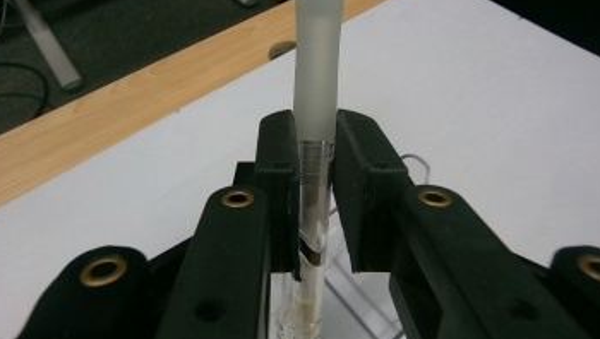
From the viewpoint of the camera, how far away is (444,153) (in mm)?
339

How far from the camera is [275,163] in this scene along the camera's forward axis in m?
0.083

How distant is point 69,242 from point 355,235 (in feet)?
0.899

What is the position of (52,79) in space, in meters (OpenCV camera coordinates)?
(-0.899, -0.327, 1.304)

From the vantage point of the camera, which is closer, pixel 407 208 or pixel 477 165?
pixel 407 208

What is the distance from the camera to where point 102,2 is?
1546 mm

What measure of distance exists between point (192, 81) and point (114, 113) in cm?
8.9

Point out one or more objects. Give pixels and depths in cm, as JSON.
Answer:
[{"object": "frosted-capped pen", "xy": [314, 83], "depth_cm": 10.1}]

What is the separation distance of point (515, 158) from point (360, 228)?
0.311 m

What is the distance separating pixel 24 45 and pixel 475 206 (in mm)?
1722

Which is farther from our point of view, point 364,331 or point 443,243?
point 364,331

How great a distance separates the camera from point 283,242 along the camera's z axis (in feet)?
0.281

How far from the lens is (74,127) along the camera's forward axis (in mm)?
362

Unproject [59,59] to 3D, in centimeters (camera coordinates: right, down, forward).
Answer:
(-87.2, -40.1, 130.0)

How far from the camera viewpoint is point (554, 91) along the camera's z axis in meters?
0.384

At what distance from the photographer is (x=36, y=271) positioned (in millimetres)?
267

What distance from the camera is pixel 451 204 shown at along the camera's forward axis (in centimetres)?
7.4

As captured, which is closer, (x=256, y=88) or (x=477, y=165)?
(x=477, y=165)
